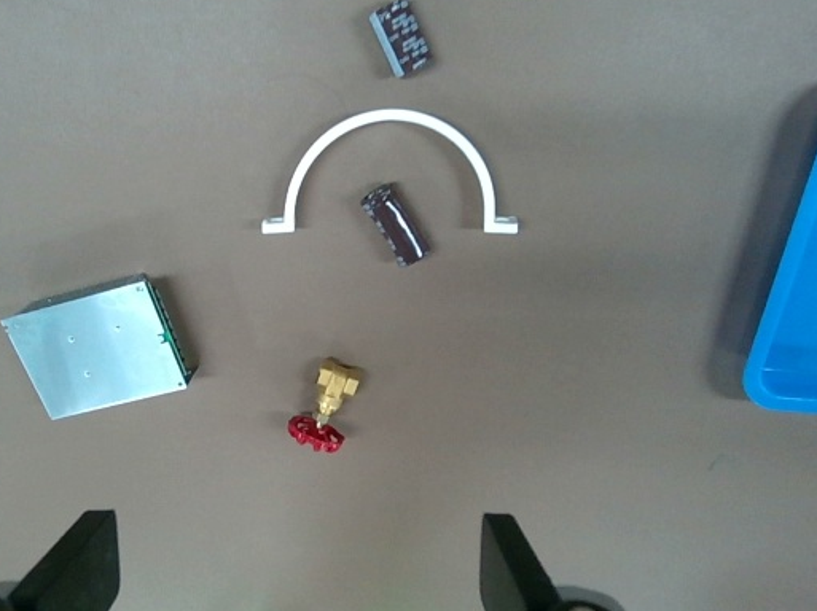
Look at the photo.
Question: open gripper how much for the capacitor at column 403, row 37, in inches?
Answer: 1.1

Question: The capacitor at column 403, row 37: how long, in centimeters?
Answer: 4.8

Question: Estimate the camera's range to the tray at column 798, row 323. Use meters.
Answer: 0.514

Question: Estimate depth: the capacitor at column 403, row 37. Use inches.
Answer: 16.7

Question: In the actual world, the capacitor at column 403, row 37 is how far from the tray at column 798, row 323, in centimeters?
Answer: 40.6

